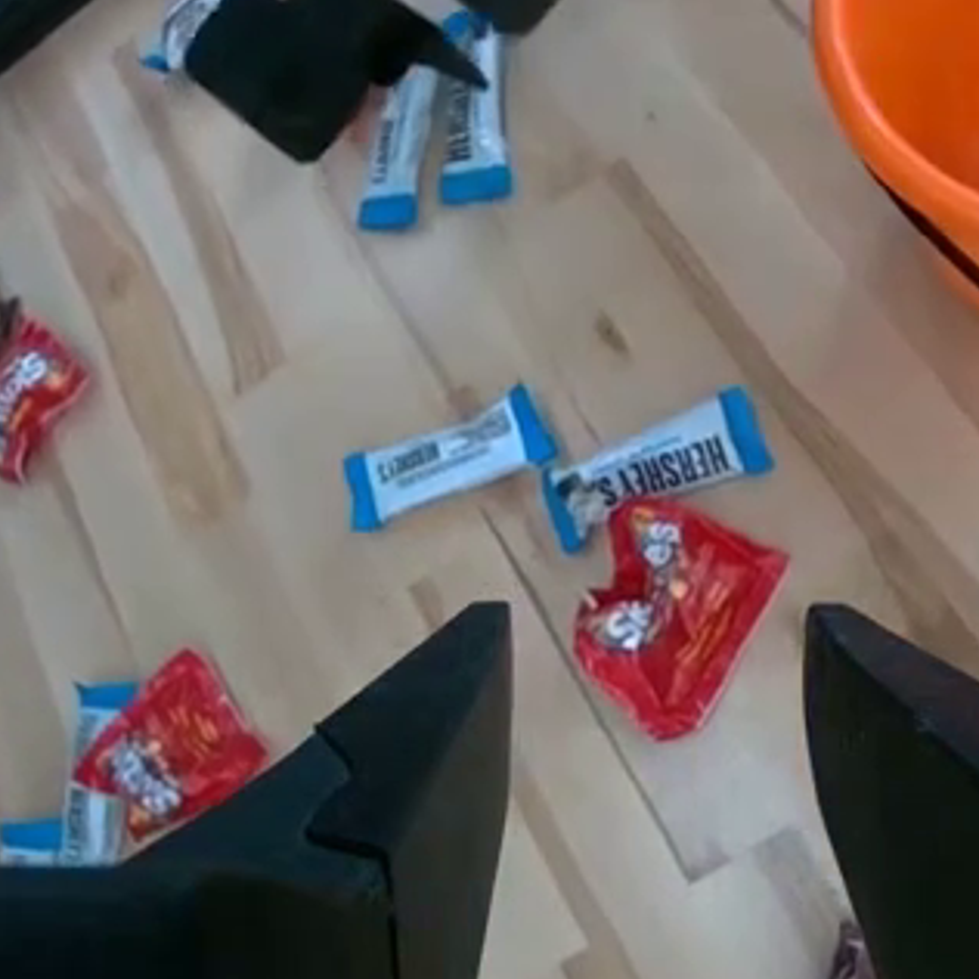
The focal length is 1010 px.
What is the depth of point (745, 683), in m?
0.37
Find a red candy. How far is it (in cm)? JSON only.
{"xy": [10, 407], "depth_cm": 48.8}
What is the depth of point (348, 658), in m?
0.42
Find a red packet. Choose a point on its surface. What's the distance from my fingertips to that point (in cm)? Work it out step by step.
Where the fingertips would meet: at (684, 662), depth ≈ 10.9 cm
Red packet: at (670, 621), depth ≈ 36.6 cm
Ahead = object depth − fingertip depth = 36.6 − 10.9 = 25.7 cm
Right of the fingertips ≈ 2.0 cm
Down from the fingertips ≈ 2.9 cm
Straight-line distance = √(ahead² + right² + down²) = √(25.7² + 2.0² + 2.9²) = 25.9 cm
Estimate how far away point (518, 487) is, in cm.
41.4
